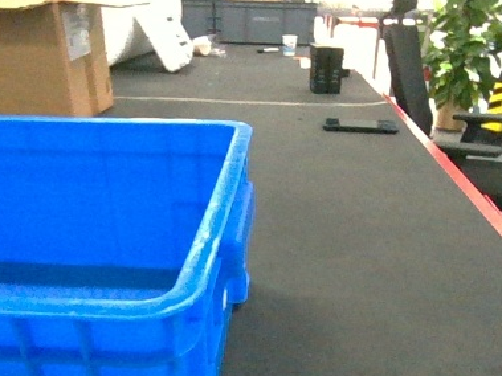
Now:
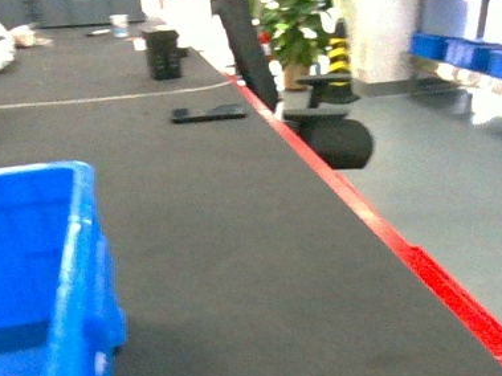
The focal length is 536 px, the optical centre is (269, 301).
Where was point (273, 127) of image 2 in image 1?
[424, 145]
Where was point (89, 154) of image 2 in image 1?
hidden
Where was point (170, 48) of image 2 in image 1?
[334, 65]
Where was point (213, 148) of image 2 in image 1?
[360, 156]
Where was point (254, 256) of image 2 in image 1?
[385, 254]
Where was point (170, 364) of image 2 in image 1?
[284, 330]
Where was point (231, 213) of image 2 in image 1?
[367, 214]
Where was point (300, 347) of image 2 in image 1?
[417, 341]
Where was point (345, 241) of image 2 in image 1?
[482, 256]
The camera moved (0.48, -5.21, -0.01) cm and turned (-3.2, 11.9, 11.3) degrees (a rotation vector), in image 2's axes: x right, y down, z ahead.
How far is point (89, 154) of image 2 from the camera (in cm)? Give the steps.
In image 1: hidden, so can't triangulate
Depth by eye ≈ 101.7 cm
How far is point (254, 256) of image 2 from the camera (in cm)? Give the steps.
In image 1: (385, 254)
Lens distortion: small
With the camera's turn undone = (385, 254) rotated by (3.2, -11.9, -11.3) degrees = (259, 214)
Shift in y = 214 - 256 = -42 px
Pixels from centre = 214 - 301 = -87 px
Depth = (focal length × move down - pixels from centre × move ahead) / shift = (536 × (-5.21) - (-87) × (-0.01)) / (-42) = (-2792.56 - 0.87) / (-42) = -2793.43 / (-42) = 66.5 cm
